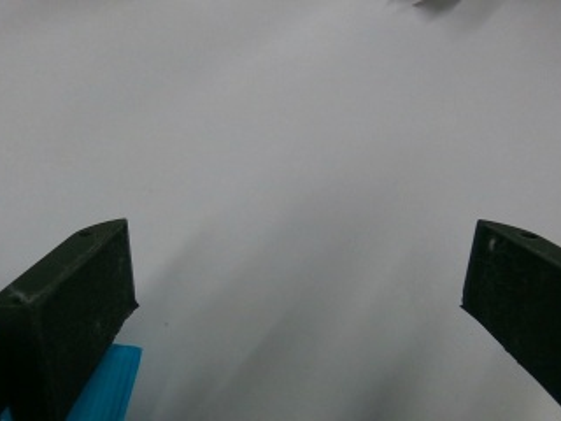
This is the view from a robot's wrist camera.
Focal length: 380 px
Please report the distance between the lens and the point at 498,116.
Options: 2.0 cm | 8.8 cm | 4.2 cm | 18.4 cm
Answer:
18.4 cm
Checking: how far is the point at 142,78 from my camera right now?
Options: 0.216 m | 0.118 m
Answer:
0.216 m
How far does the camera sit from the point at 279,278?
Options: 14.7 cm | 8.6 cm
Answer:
14.7 cm
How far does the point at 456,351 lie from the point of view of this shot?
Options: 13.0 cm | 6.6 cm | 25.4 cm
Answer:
13.0 cm
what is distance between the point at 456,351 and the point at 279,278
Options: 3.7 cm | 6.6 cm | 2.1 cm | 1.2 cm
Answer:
6.6 cm
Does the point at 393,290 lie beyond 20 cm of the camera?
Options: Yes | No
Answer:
No
